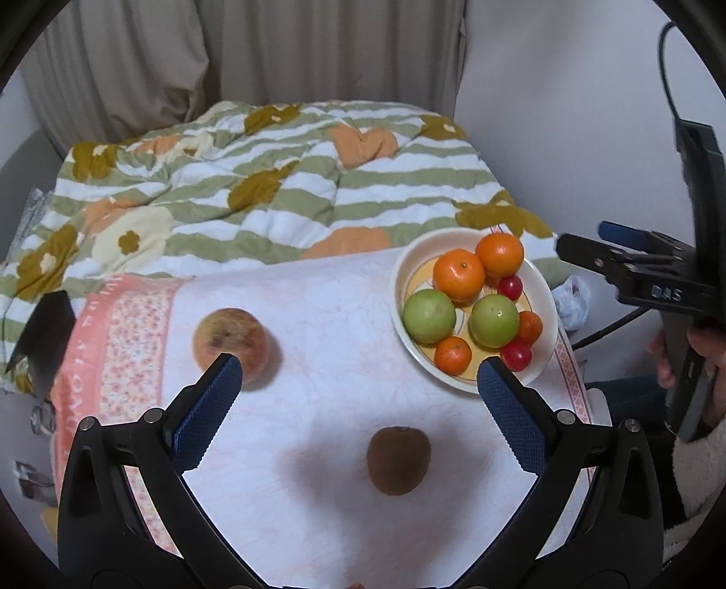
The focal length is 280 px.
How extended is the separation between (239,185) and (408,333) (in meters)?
0.623

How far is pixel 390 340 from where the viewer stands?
28.1 cm

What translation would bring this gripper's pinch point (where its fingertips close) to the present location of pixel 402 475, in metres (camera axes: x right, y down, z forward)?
(0.033, 0.120, 0.047)

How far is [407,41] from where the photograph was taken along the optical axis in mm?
925

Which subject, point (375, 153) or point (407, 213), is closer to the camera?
point (407, 213)

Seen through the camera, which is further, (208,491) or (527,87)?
(527,87)

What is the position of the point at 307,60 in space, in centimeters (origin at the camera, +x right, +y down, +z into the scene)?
(-23.7, -96.2, 94.8)

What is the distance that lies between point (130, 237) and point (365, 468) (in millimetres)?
743

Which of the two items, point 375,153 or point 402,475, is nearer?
point 402,475

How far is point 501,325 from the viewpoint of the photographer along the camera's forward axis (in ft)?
0.788

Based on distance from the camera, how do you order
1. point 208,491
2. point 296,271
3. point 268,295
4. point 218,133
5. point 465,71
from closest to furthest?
1. point 208,491
2. point 268,295
3. point 296,271
4. point 218,133
5. point 465,71

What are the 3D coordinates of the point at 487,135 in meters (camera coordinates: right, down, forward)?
(0.514, -0.582, 0.953)

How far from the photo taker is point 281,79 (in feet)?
3.298

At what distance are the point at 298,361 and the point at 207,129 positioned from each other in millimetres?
1010

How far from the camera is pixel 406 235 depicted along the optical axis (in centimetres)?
54.6

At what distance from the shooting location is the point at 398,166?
0.768 meters

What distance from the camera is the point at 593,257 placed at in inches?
5.04

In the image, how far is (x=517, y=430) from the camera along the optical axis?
6.9cm

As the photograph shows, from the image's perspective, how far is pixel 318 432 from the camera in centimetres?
22.5

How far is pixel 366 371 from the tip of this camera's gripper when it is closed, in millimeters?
143

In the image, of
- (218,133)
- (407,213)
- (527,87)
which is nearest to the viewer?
(407,213)

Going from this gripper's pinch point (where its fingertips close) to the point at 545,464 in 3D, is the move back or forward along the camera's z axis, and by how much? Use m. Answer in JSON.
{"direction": "back", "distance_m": 0.080}

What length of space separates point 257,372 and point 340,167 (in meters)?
0.636

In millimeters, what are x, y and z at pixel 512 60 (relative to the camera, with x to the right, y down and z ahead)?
(531, -766, 649)

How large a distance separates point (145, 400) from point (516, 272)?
1.470 ft

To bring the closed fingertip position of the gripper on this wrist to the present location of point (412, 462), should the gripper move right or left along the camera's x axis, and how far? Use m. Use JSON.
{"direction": "right", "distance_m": 0.040}

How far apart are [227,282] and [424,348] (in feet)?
0.790
